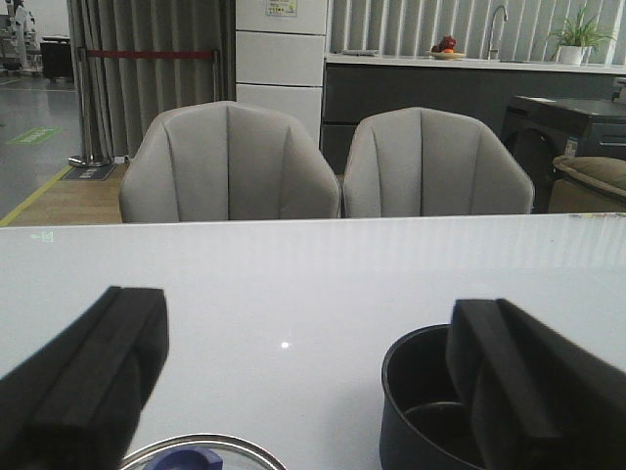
Order point (318, 207) and point (339, 375) by distance to the camera: which is closest? -> point (339, 375)
Order point (468, 170) and point (561, 323) by distance to the camera: which is closest? -> point (561, 323)
Order point (111, 256) and point (70, 401) by distance to the camera: which is closest? -> point (70, 401)
